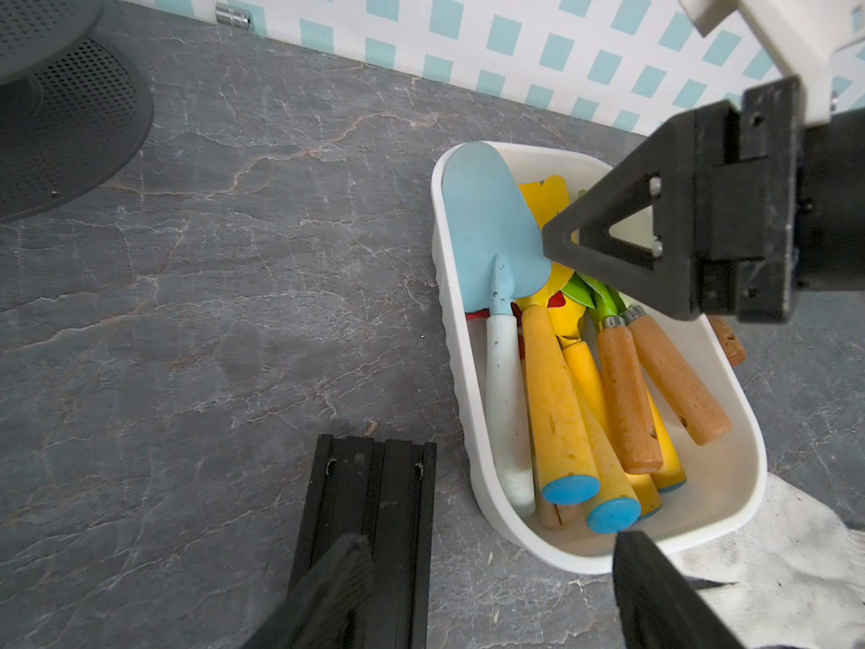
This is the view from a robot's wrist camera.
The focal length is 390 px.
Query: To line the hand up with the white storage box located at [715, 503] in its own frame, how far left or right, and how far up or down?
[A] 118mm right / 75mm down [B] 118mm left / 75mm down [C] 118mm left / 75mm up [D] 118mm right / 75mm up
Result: A
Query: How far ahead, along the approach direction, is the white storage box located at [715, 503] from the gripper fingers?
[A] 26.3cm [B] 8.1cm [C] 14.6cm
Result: B
